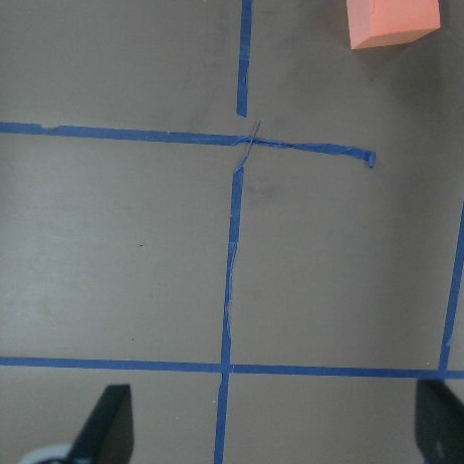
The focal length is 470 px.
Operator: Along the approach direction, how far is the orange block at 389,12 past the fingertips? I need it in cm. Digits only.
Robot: 25.1
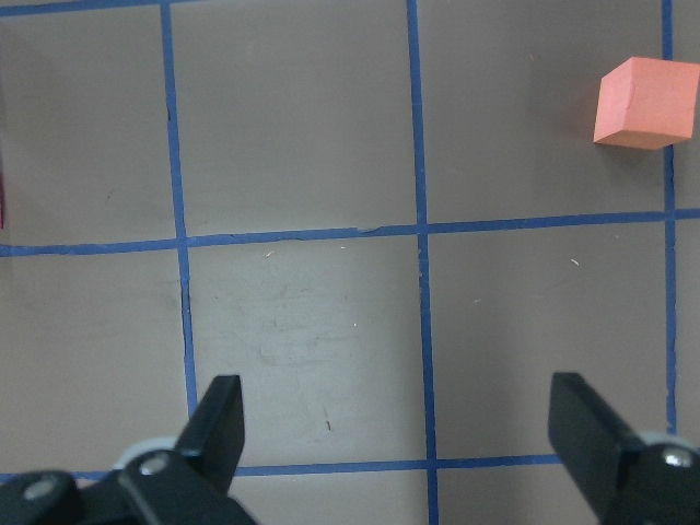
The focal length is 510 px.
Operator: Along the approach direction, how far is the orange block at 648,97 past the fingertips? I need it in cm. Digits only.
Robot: 30.6
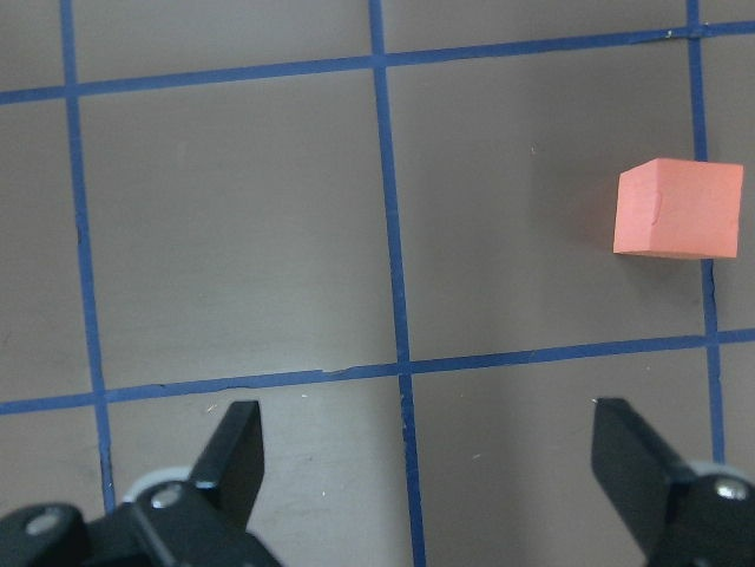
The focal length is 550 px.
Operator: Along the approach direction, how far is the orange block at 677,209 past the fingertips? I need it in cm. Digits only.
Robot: 22.4
